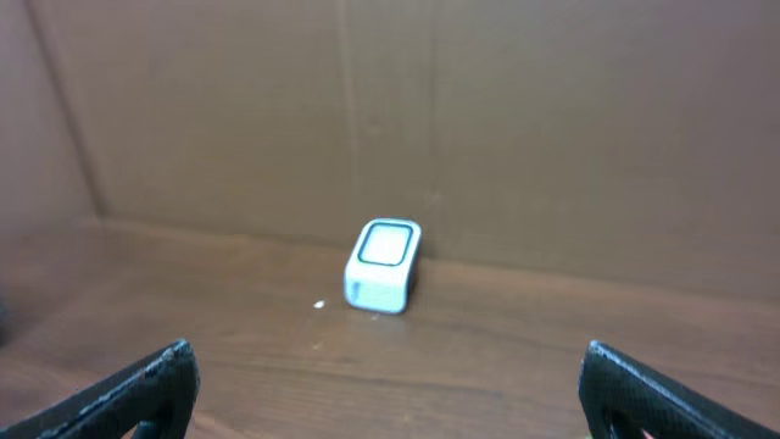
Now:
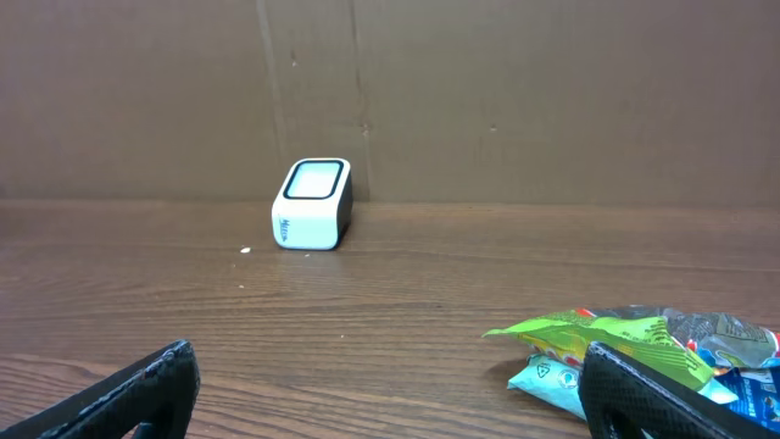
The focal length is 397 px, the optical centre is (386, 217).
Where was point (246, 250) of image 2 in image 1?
[320, 305]
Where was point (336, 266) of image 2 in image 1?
[402, 335]
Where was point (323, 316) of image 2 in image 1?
[390, 391]
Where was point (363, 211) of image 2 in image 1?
[429, 270]
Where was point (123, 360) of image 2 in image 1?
[218, 413]
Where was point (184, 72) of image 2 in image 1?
[274, 129]
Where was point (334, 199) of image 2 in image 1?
[404, 267]
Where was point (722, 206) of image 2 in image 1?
out of view
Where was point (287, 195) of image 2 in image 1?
[360, 258]
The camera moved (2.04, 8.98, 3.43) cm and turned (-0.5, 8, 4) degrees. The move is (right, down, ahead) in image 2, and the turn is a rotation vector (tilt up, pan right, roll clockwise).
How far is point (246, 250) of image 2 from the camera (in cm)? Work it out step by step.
Match in image 1: (320, 305)
Lens distortion: small
Corrected for the turn = (320, 305) rotated by (0.5, -8, -4) degrees = (268, 311)
Disparity in y = 311 - 250 = 61 px
Pixels from centre = 311 - 217 = 94 px
Depth = (focal length × move down - pixels from centre × move ahead) / disparity = (397 × 8.98 - 94 × 3.43) / 61 = (3565.06 - 322.42) / 61 = 3242.64 / 61 = 53.2 cm
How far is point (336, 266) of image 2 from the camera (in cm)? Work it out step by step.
Match in image 1: (402, 335)
Lens distortion: small
Corrected for the turn = (402, 335) rotated by (0.5, -8, -4) degrees = (355, 332)
Disparity in y = 332 - 266 = 66 px
Pixels from centre = 332 - 217 = 115 px
Depth = (focal length × move down - pixels from centre × move ahead) / disparity = (397 × 8.98 - 115 × 3.43) / 66 = (3565.06 - 394.45) / 66 = 3170.61 / 66 = 48.0 cm
